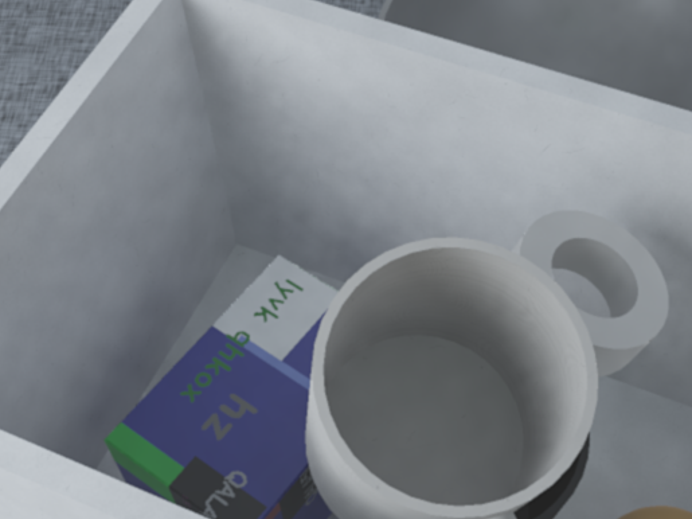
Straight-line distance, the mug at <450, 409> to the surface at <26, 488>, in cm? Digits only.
14.9
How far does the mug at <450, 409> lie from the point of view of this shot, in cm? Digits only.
40.4
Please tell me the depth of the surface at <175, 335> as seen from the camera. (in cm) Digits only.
53.5
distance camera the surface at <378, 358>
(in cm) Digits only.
40.9
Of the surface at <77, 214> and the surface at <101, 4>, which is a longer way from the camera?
surface at <101, 4>
